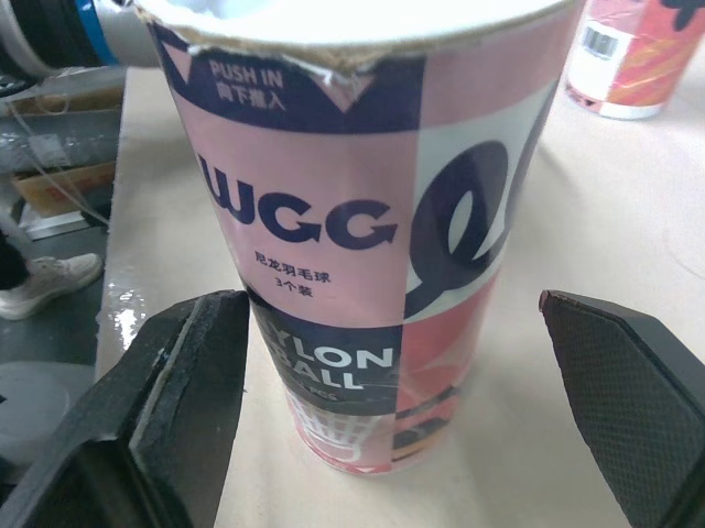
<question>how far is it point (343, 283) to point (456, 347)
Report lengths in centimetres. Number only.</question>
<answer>3.7</answer>
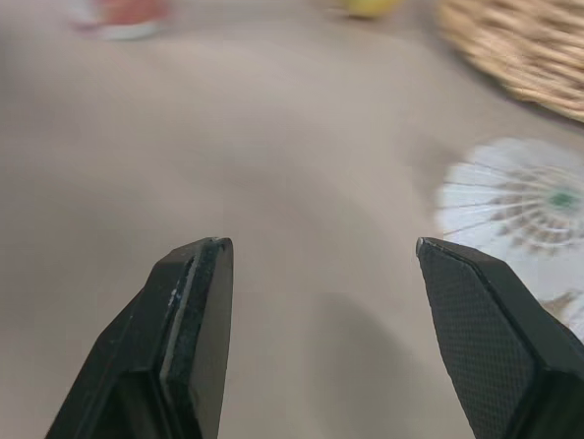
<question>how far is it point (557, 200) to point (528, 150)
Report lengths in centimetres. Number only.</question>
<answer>3.4</answer>
